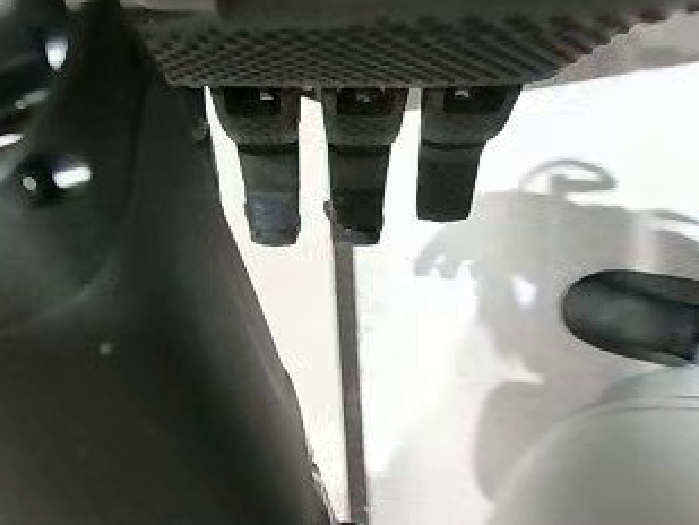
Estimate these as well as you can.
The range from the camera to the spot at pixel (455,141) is 15.6 cm.
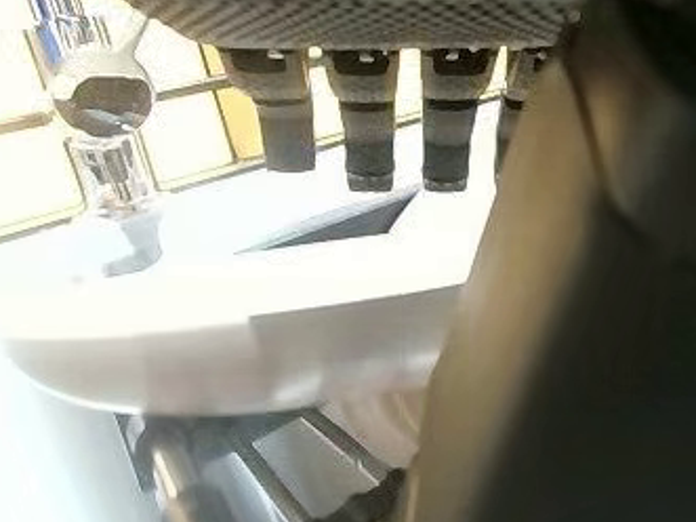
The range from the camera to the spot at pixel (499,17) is 6.9 cm.
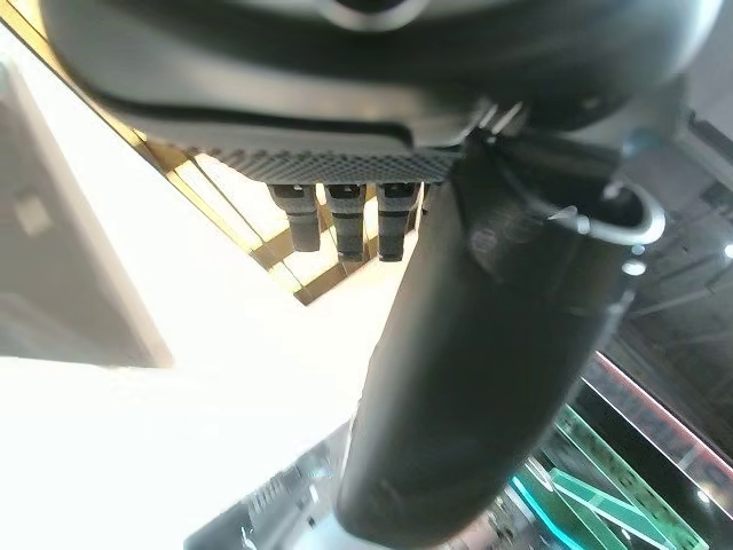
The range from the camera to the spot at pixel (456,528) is 8.6 cm.
